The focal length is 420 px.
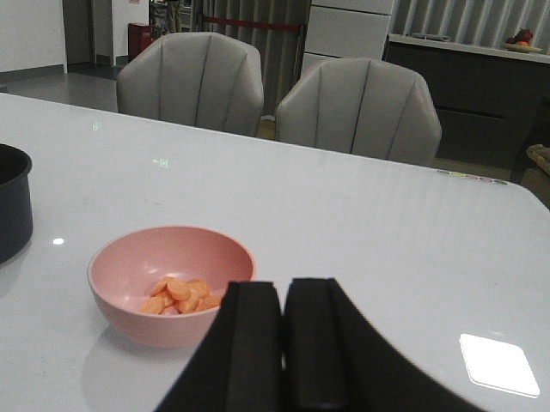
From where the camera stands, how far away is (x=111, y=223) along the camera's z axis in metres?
0.515

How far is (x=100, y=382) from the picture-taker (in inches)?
12.08

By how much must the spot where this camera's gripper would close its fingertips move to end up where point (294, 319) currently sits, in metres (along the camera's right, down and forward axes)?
(0.002, -0.006, -0.026)

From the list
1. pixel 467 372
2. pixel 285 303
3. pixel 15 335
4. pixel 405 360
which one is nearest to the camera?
pixel 405 360

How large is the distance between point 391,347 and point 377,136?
1.256 metres

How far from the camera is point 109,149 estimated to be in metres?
0.746

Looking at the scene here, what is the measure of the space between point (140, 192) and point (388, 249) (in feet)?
1.150

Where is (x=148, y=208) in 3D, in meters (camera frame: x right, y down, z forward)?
(-0.165, 0.016, 0.564)

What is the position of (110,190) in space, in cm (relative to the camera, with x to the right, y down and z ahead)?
(-22.9, -0.8, 60.1)

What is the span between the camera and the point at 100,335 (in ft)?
1.145

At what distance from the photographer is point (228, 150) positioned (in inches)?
32.60

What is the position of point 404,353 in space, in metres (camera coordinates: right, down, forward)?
(0.115, 0.137, 0.373)

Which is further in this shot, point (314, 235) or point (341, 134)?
point (341, 134)

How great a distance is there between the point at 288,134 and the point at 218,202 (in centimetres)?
69.2

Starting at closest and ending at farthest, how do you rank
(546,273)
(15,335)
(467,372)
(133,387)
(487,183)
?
(133,387)
(15,335)
(467,372)
(546,273)
(487,183)

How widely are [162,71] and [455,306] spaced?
1210 mm

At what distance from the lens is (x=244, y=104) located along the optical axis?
1.306 meters

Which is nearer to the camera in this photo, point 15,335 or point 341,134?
point 15,335

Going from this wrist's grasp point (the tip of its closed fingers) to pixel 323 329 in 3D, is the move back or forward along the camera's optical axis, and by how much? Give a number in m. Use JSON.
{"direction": "back", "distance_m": 0.029}

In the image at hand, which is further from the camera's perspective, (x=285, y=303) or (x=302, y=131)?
(x=302, y=131)

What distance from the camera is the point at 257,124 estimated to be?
129.9 cm

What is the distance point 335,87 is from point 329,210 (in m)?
0.763

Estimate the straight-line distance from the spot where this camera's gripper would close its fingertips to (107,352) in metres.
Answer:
0.269

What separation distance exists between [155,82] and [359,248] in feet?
3.508

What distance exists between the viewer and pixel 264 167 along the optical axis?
76.3 centimetres

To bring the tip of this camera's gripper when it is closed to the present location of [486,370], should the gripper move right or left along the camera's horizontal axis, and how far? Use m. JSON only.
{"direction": "right", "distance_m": 0.181}

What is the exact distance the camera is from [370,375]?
2.92 inches
